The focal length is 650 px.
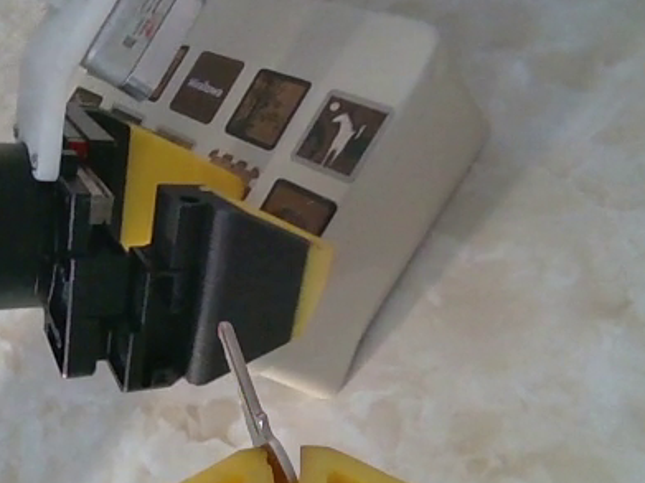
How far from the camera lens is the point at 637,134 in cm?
31.4

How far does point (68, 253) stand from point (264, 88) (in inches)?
6.40

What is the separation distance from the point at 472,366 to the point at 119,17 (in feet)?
0.716

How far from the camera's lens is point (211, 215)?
18.7 cm

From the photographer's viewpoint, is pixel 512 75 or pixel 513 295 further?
pixel 512 75

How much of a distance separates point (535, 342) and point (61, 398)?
0.316 metres

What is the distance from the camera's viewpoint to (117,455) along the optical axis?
39.5 cm

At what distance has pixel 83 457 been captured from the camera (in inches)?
16.06

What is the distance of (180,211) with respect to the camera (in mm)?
186

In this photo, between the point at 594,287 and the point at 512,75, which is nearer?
the point at 594,287

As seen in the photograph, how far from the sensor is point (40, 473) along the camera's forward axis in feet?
1.382

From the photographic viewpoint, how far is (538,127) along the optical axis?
341mm

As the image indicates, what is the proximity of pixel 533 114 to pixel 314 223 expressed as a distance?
0.143 metres

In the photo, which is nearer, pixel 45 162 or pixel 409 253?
pixel 45 162

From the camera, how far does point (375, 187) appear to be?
11.26 inches

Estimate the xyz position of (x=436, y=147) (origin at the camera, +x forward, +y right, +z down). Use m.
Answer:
(0.308, 0.053, -0.044)

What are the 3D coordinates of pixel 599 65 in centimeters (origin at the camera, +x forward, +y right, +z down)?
(33.8, 14.0, -8.9)

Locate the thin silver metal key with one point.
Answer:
[253, 403]
